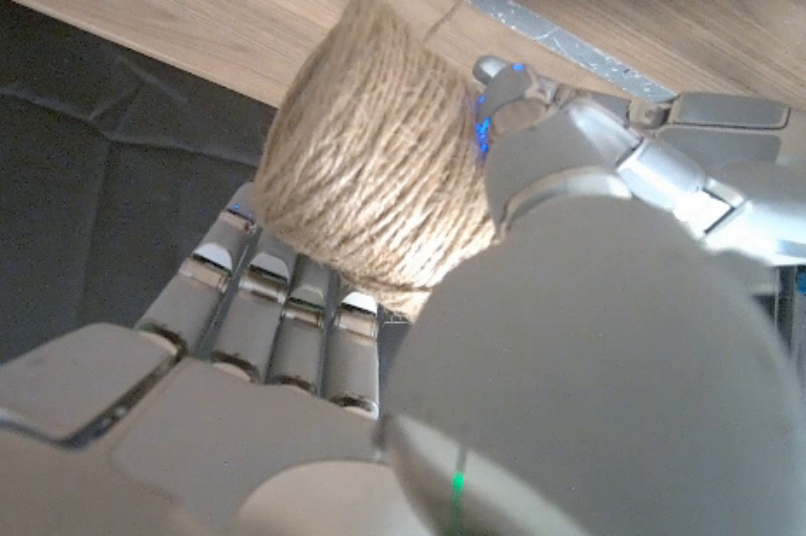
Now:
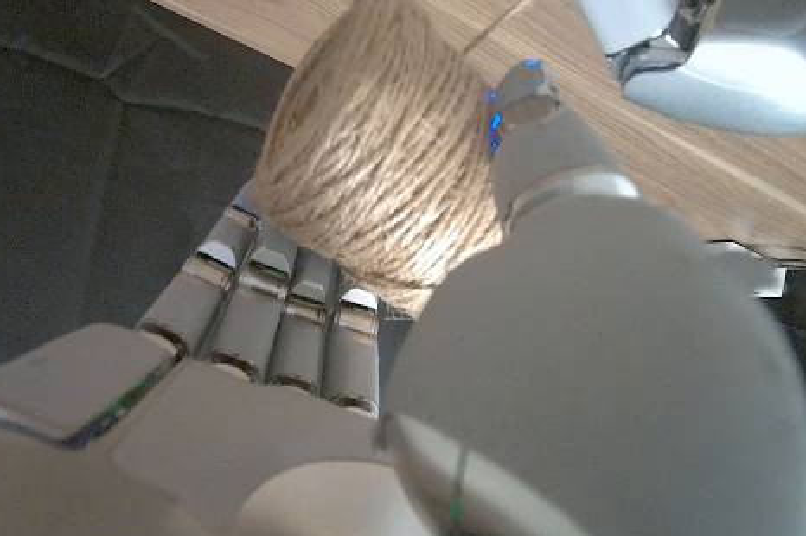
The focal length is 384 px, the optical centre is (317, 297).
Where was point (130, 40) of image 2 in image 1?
[115, 84]
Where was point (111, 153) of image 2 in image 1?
[98, 186]
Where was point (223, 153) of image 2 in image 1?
[203, 184]
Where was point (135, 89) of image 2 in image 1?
[120, 128]
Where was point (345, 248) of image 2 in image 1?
moved
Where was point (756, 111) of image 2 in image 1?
hidden
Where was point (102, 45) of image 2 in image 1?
[89, 89]
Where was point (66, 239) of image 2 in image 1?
[56, 267]
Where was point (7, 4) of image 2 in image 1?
[0, 53]
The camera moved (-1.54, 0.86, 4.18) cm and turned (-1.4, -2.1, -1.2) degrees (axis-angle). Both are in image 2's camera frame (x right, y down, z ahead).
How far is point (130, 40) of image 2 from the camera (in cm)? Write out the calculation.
Same point in image 1: (115, 84)
Lens distortion: small, but non-square pixels can throw off triangulation
Depth by eye ≈ 43.3 cm
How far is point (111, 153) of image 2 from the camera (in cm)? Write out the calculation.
Same point in image 1: (98, 186)
Lens distortion: small, but non-square pixels can throw off triangulation
Depth by eye ≈ 43.1 cm
